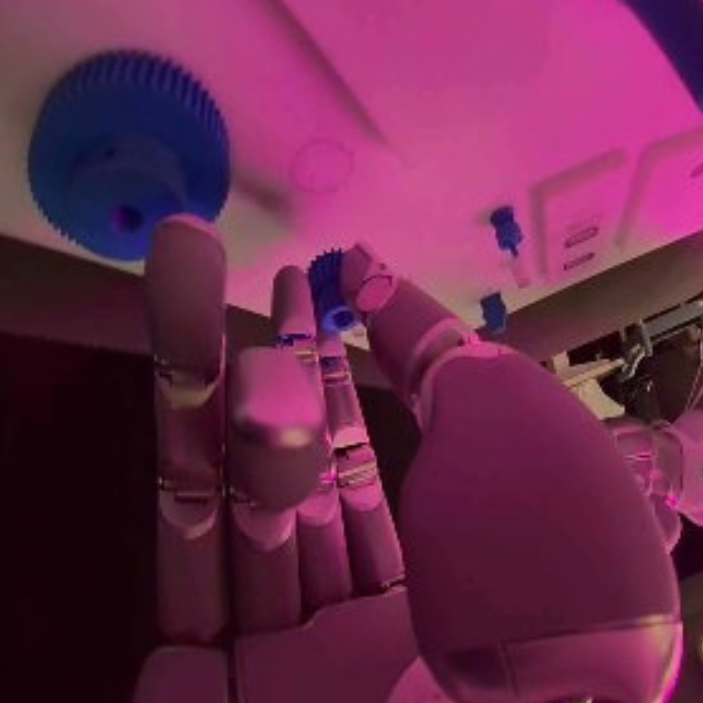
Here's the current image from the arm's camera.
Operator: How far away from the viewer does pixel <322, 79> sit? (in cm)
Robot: 9
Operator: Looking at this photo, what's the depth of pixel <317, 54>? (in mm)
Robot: 81
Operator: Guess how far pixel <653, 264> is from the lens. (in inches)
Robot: 10
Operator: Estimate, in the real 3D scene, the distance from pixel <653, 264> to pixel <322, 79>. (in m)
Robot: 0.37
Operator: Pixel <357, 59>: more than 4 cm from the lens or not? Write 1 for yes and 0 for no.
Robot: 1
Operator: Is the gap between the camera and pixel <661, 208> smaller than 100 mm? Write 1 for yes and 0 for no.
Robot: 0
